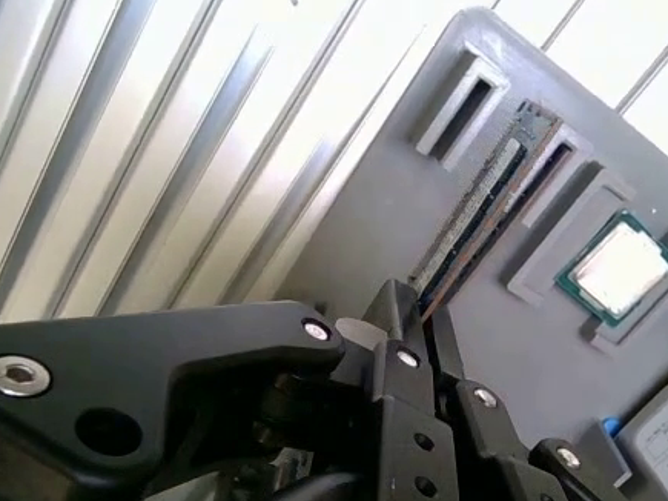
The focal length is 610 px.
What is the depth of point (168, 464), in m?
0.09
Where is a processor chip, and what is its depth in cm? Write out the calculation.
Pixel: (622, 263)
Edge pixels: (585, 305), (650, 236)
Span in pixels = √((650 − 585)² + (305 − 236)²) = 95 px
True span ≈ 3.6 cm
Depth = focal length × true span / span in pixels = 610 × 3.6 / 95 = 23.1 cm
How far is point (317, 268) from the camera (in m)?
0.25
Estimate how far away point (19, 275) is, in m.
0.25
